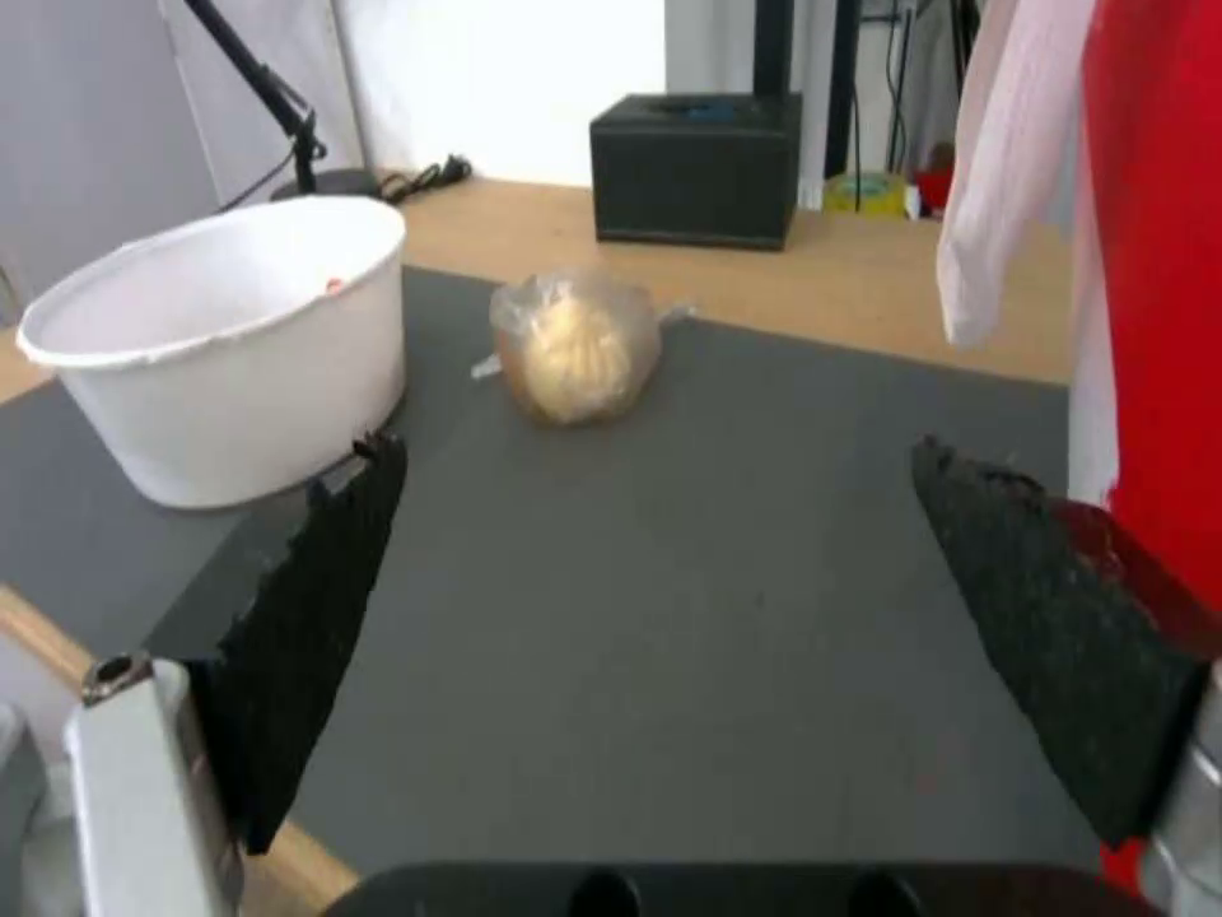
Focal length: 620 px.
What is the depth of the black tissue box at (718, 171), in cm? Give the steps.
Actual span ≈ 20.7 cm
Opposite edges: (592, 171), (797, 171)
Apparent span = 797 − 592 = 205 px
Distance from the camera = focal length × actual span / apparent span = 620 × 20.7 / 205 = 62.6 cm
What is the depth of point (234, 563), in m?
0.085
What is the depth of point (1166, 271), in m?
0.128
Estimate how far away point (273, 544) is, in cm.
8.8
